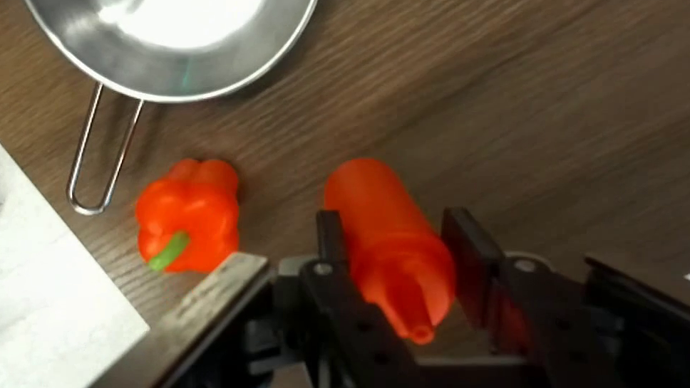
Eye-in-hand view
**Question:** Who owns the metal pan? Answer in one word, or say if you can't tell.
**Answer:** Unknown

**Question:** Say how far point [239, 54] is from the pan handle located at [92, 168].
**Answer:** 10.6 centimeters.

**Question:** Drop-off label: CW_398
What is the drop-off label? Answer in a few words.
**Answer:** CW_398

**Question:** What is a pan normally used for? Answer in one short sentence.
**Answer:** A pan is normally used for cooking food.

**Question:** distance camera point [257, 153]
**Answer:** 27.8 centimeters.

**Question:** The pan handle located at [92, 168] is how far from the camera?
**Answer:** 27.6 centimeters.

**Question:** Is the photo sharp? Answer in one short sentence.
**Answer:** No, the photo looks somewhat blurry.

